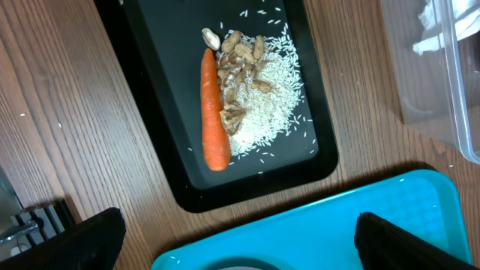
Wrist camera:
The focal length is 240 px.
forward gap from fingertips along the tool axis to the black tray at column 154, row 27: 22.1 cm
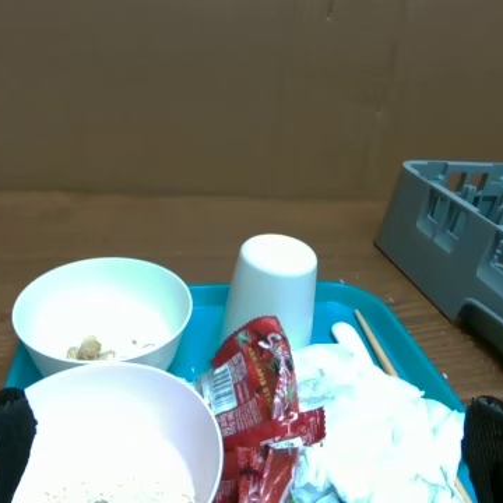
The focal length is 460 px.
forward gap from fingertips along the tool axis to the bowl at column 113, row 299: 23.5 cm
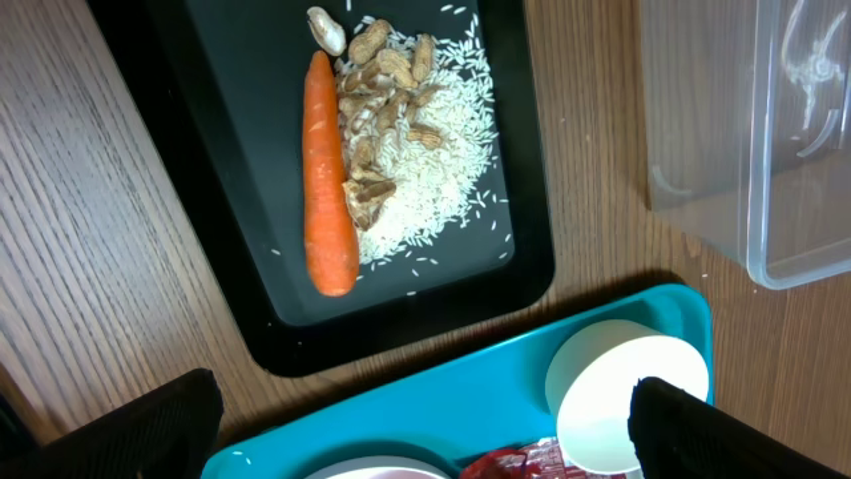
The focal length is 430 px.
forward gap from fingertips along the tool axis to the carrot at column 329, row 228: 14.9 cm
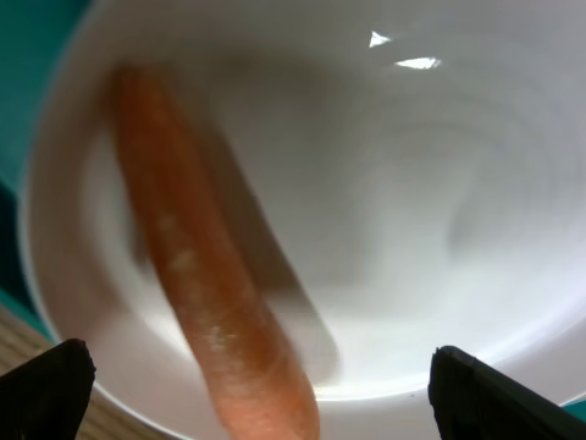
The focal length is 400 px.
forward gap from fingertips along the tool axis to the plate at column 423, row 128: 2.6 cm
